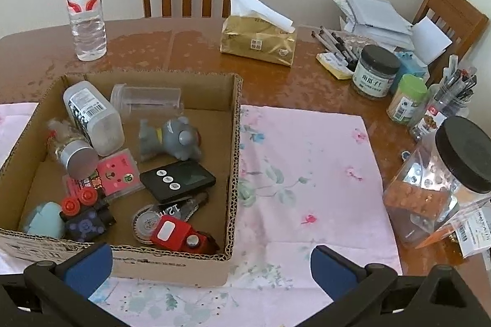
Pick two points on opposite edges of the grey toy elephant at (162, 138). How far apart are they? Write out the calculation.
Physical span: about 6.8 cm
Opposite edges: (139, 139), (200, 138)
Apparent span = sqrt((200 - 139)^2 + (139 - 138)^2) = 61 px
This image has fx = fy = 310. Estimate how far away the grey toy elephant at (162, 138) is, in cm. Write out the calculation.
Depth = focal length * physical span / apparent span = 310 * 6.8 / 61 = 34.6 cm
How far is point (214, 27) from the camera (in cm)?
59.5
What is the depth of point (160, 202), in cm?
29.7
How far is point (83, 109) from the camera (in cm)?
32.6
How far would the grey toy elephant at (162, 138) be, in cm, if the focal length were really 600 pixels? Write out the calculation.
Depth = focal length * physical span / apparent span = 600 * 6.8 / 61 = 66.9 cm
